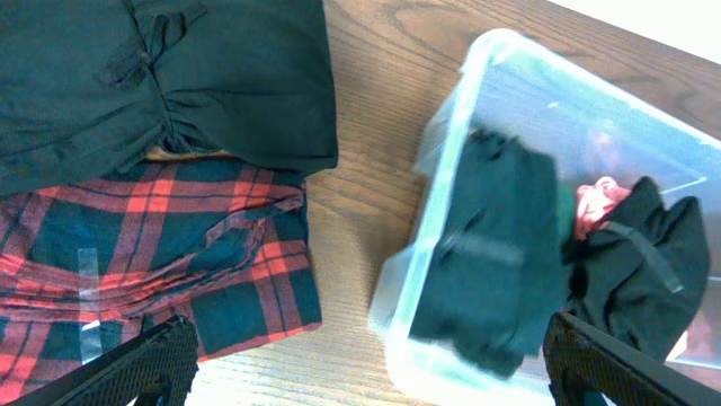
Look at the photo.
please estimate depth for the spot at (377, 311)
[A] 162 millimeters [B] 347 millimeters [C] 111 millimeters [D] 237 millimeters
[B] 347 millimeters
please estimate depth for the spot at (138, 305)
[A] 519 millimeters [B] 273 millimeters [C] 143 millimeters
[B] 273 millimeters
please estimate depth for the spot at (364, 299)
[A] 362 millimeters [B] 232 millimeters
[A] 362 millimeters
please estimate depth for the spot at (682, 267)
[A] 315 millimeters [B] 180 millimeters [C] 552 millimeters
[A] 315 millimeters
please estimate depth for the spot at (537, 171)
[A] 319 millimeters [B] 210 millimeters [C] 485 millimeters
[A] 319 millimeters
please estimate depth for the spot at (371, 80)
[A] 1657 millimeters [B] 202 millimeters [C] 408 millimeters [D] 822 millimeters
[C] 408 millimeters
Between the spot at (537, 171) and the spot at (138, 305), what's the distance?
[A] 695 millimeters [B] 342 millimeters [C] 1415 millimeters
[B] 342 millimeters
